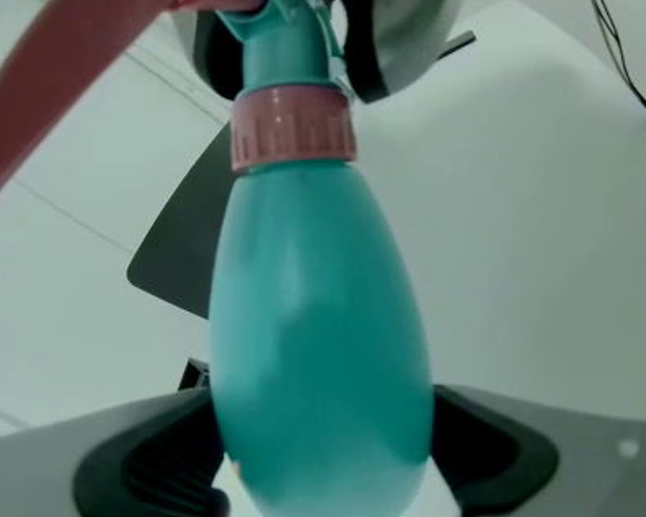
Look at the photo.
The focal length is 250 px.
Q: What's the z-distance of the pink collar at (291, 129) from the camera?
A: 6.4 cm
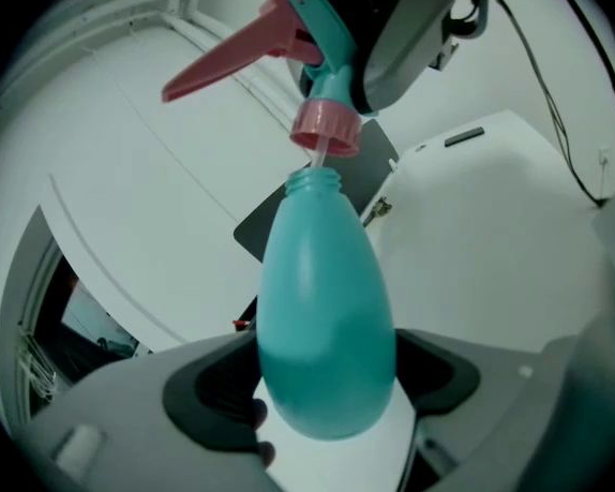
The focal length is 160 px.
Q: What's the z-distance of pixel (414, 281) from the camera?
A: 22.9 cm
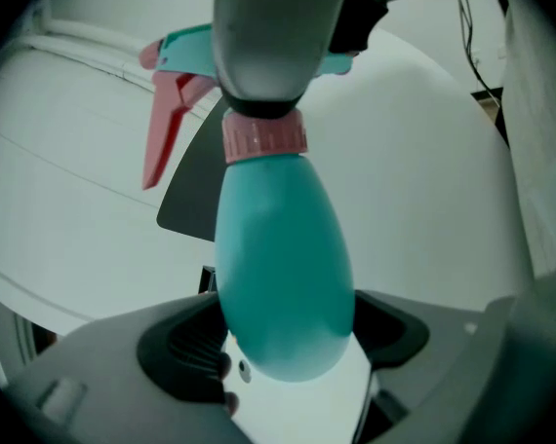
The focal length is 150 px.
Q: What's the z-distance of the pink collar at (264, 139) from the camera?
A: 5.1 cm
